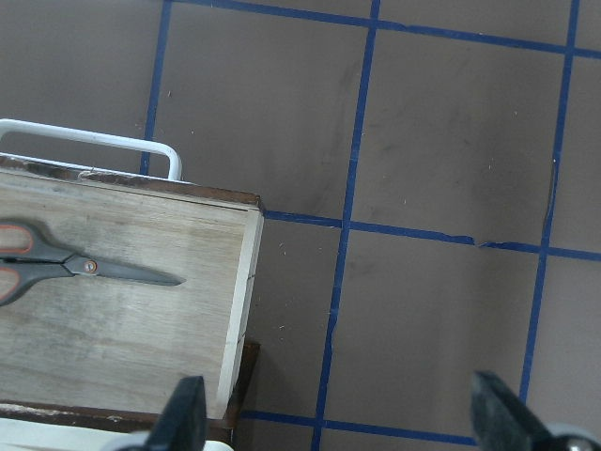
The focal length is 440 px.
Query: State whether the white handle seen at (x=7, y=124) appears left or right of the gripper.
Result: Left.
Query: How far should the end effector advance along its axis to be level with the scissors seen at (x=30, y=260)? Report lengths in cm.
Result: 23 centimetres.
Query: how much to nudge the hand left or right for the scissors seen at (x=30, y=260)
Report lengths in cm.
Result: Left by 26 centimetres.
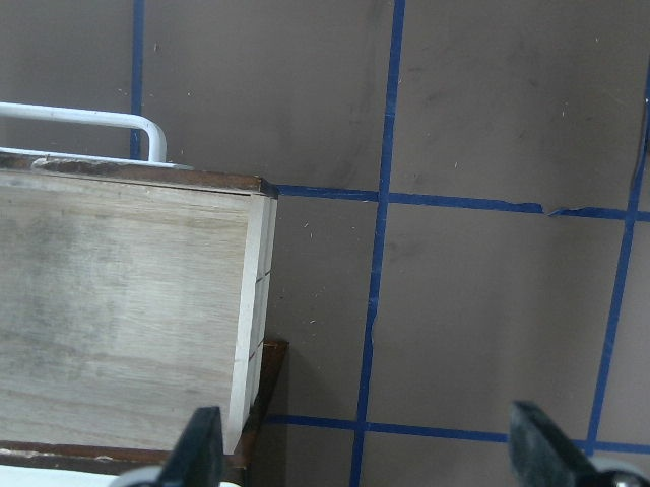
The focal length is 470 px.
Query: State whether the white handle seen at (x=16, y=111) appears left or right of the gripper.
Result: Left.
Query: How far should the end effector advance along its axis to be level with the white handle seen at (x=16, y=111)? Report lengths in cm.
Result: 18 centimetres.
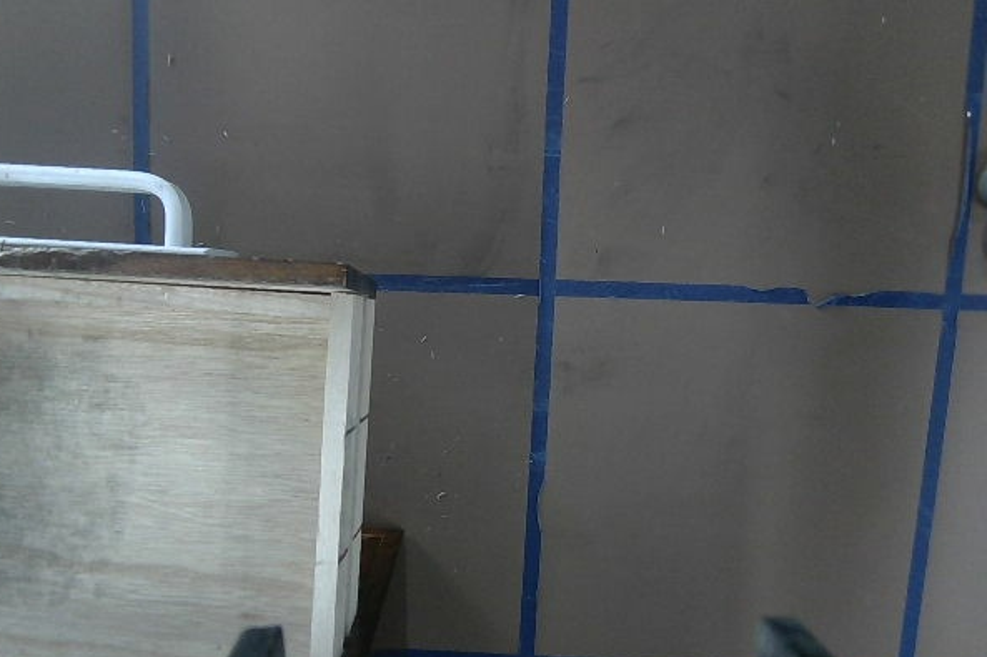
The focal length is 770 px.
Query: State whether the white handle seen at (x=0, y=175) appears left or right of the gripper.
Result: Left.
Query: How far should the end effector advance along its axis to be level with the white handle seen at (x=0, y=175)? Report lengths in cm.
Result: 18 centimetres.
